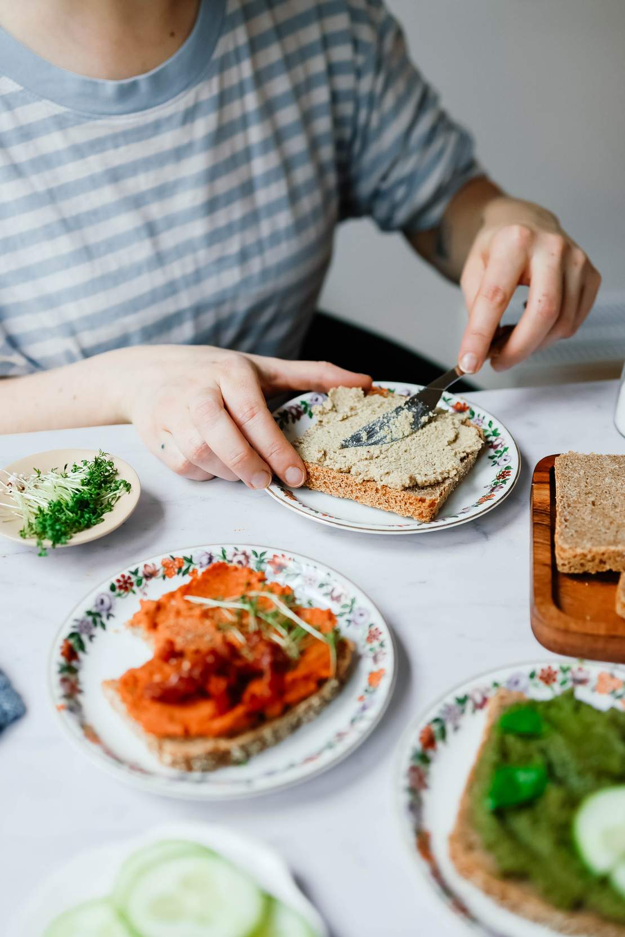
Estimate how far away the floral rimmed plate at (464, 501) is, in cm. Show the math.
Endpoints: (277, 424), (518, 450)
Real span ≈ 17.1 cm
Apparent span = √((518 - 277)² + (450 - 424)²) = 242 px
Focal length ≈ 1120 px
Depth = focal length · real span / apparent span = 1120 · 17.1 / 242 = 79.1 cm
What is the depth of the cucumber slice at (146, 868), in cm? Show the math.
Endpoints: (116, 904), (205, 846)
Real span ≈ 5.3 cm
Apparent span = √((205 - 116)² + (904 - 846)²) = 106 px
Depth = focal length · real span / apparent span = 1120 · 5.3 / 106 = 56.0 cm
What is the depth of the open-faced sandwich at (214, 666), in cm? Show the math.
Endpoints: (147, 745), (332, 612)
Real span ≈ 12.7 cm
Apparent span = √((332 - 147)² + (745 - 612)²) = 228 px
Depth = focal length · real span / apparent span = 1120 · 12.7 / 228 = 62.4 cm
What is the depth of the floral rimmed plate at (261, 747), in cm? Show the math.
Endpoints: (49, 671), (397, 671)
Real span ≈ 20.2 cm
Apparent span = 397 - 49 = 348 px
Depth = focal length · real span / apparent span = 1120 · 20.2 / 348 = 65.0 cm
